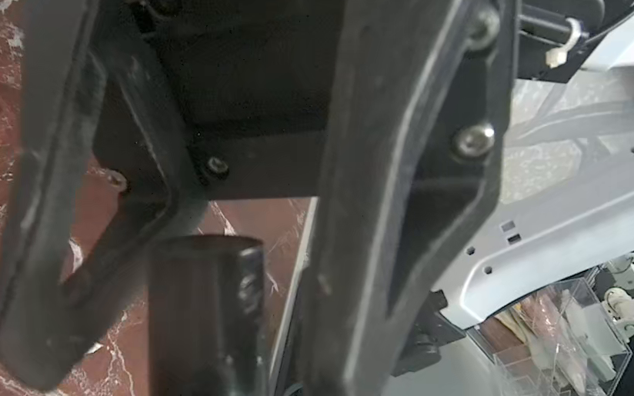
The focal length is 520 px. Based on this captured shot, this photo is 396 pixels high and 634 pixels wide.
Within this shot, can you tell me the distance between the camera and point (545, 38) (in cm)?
20.0

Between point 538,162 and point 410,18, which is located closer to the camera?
point 410,18

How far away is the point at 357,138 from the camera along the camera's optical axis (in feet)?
0.248

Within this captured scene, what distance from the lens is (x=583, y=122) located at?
0.719 meters

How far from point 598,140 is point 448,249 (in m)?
0.698

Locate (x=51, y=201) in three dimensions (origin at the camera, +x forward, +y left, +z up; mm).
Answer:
(81, 45, -1)

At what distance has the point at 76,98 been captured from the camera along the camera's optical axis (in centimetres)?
8.8

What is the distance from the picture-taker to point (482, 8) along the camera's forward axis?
0.090m

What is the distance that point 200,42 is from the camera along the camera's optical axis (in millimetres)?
118

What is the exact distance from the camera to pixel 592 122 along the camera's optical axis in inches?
28.31

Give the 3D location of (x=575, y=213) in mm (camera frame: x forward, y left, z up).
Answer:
(394, -169, -11)

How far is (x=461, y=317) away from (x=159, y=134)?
352 millimetres

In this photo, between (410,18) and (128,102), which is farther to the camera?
(128,102)

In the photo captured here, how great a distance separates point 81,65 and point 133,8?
0.025 metres

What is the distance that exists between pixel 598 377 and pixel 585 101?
0.722 metres

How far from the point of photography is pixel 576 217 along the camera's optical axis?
0.393 m

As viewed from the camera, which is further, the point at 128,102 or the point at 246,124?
the point at 246,124

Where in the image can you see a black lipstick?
(206,344)
